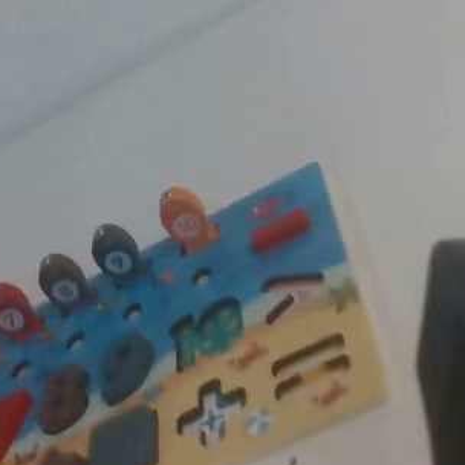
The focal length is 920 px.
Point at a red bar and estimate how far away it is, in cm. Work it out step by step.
Pixel: (277, 233)
Edges: (251, 245), (308, 217)
Apparent size = sqrt((308 - 251)^2 + (245 - 217)^2) = 64 px
Real size ≈ 3.2 cm
Distance = focal length * real size / apparent size = 920 * 3.2 / 64 = 46.0 cm
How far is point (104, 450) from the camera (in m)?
0.41
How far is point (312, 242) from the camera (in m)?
0.44
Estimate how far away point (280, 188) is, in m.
0.49
